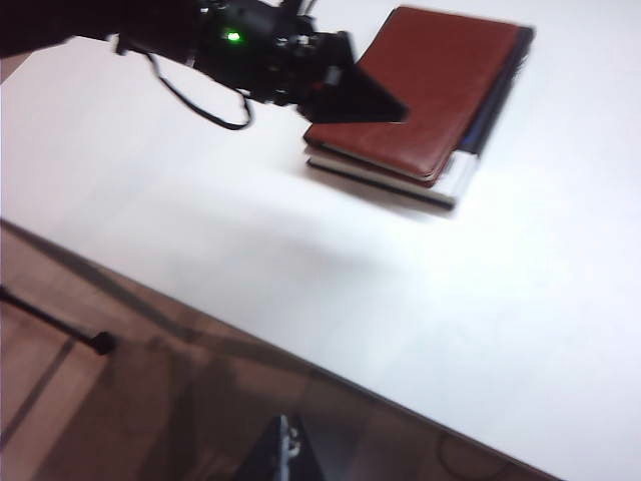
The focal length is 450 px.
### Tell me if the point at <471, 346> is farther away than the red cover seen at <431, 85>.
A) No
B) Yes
A)

